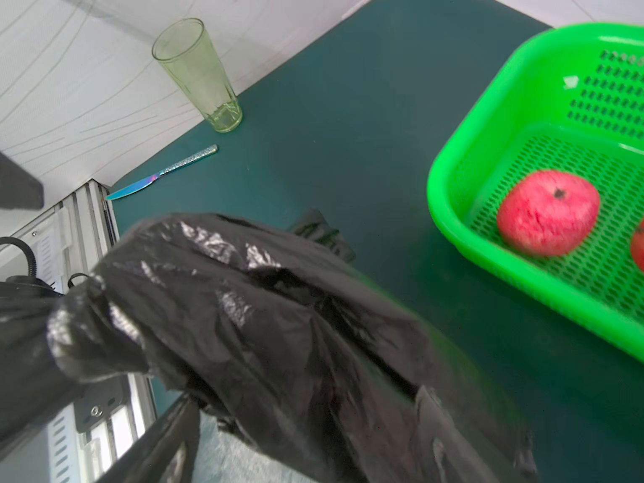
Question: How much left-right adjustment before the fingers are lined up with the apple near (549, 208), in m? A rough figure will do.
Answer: 0.22m to the right or so.

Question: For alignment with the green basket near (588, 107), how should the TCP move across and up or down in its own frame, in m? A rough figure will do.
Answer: Shift 0.32m to the right and 0.08m up.

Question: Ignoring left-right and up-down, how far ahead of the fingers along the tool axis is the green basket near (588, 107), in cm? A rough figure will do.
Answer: 29cm from the fingertips.

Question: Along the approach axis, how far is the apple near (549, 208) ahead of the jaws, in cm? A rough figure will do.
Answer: Approx. 18cm.

